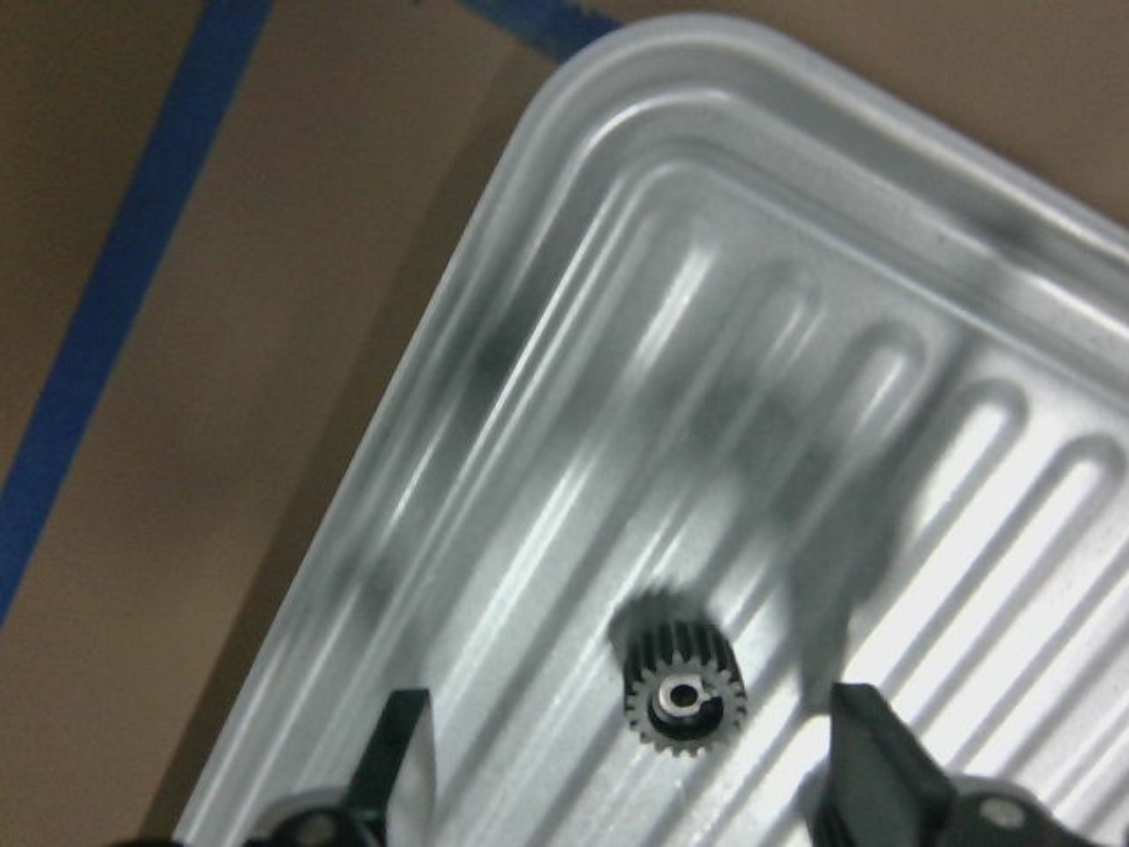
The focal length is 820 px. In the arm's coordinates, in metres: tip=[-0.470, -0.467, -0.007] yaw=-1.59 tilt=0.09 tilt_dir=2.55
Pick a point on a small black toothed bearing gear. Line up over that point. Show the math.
Small black toothed bearing gear: pixel (683, 689)
Where the gripper would land: (628, 718)
Gap right in the image ≈ 0.010 m
Gap up in the image ≈ 0.010 m
Image right, in the arm's axes = (cos(yaw), sin(yaw)) = (cos(-1.59), sin(-1.59)) = (-0.019, -1.000)
Image up, in the arm's axes = (-sin(yaw), cos(yaw)) = (1.000, -0.019)
Move = gap right · image right + gap up · image up = 0.010 · (-0.019, -1.000) + 0.010 · (1.000, -0.019) = (0.010, -0.010) m
New position = tip + move = (-0.470, -0.467) + (0.010, -0.010) = (-0.460, -0.477) m
Distance to move = √(0.010² + (-0.010)²) = 0.014 m
Already lined up (within 0.02 m)? 0.014 < 0.02, so yes
